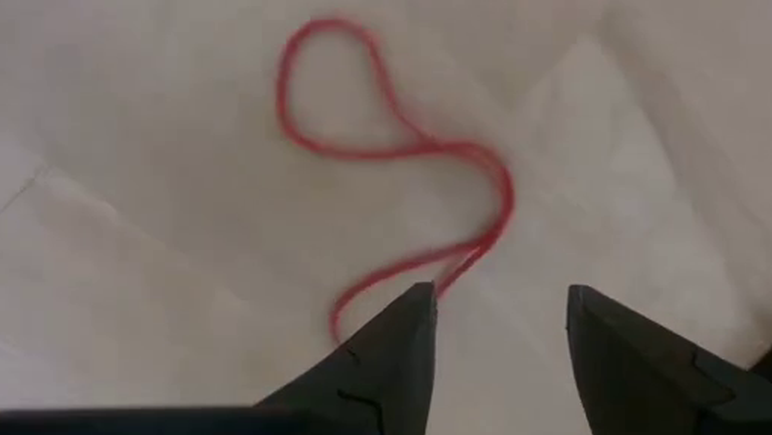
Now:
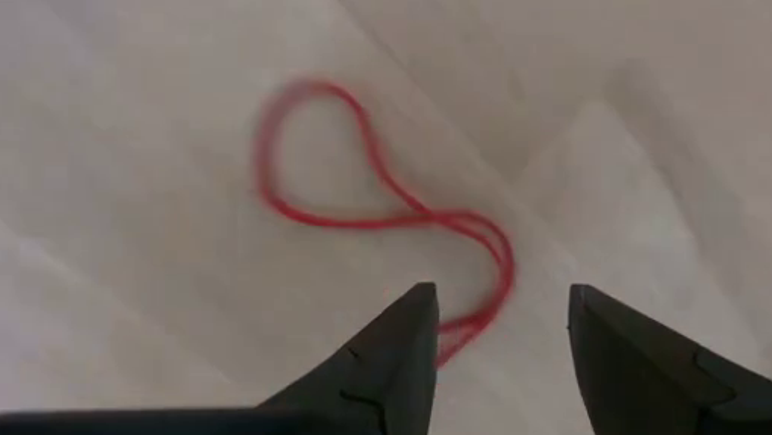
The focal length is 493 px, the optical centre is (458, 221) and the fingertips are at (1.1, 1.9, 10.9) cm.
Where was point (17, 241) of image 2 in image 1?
[57, 178]
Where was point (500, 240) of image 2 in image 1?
[499, 169]
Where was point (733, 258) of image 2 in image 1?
[704, 184]
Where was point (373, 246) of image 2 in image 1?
[384, 175]
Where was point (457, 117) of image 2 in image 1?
[461, 50]
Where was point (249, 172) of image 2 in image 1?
[267, 105]
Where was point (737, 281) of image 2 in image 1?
[708, 205]
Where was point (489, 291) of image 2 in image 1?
[490, 216]
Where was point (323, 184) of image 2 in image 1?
[337, 115]
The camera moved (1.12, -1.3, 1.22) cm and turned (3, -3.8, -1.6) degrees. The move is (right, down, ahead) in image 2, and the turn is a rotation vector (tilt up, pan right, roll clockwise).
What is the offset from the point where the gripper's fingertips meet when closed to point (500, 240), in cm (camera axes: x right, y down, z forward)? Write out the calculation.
Match in image 1: (499, 169)
Lens distortion: small
Corrected for the turn = (499, 169) rotated by (-3, 3.8, 1.6) degrees = (533, 196)
Disparity in y = 196 - 240 = -44 px
Pixels from centre = 196 - 221 = -25 px
Depth = (focal length * move down - pixels from centre * move ahead) / disparity = (493 * (-1.3) - (-25) * 1.22) / (-44) = (-640.9 - (-30.5)) / (-44) = -610.4 / (-44) = 13.9 cm
Right of the camera = (x - centre x) * depth / focal length = (500 - 458) * 13.9 / 493 = 1.2 cm
Down from the camera = (y - centre y) * depth / focal length = (240 - 221) * 13.9 / 493 = 0.5 cm
From the fingertips = (right, down, depth) - fingertips = (1.2, 0.5, 13.9) - (1.1, 1.9, 10.9) = (0.1, -1.4, 3.0) cm
Would closing now pinch that exact spot? no
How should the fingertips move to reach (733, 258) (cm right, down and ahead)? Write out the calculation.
Match in image 1: (704, 184)
Lens distortion: small
Corrected for the turn = (704, 184) rotated by (-3, 3.8, 1.6) degrees = (746, 217)
Disparity in y = 217 - 258 = -41 px
Pixels from centre = 217 - 221 = -4 px
Depth = (focal length * move down - pixels from centre * move ahead) / disparity = (493 * (-1.3) - (-4) * 1.22) / (-41) = (-640.9 - (-4.88)) / (-41) = -636.02 / (-41) = 15.5 cm
Right of the camera = (x - centre x) * depth / focal length = (733 - 458) * 15.5 / 493 = 8.6 cm
Down from the camera = (y - centre y) * depth / focal length = (258 - 221) * 15.5 / 493 = 1.2 cm
From the fingertips = (right, down, depth) - fingertips = (8.6, 1.2, 15.5) - (1.1, 1.9, 10.9) = (7.5, -0.7, 4.6) cm
Would closing now pinch that exact spot? no
